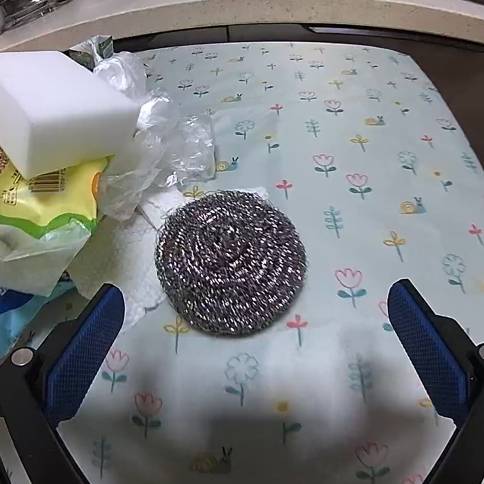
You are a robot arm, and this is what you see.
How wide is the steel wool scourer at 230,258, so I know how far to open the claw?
7.3 cm
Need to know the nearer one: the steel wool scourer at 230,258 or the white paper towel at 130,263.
The steel wool scourer
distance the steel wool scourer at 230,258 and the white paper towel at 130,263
7.7 cm
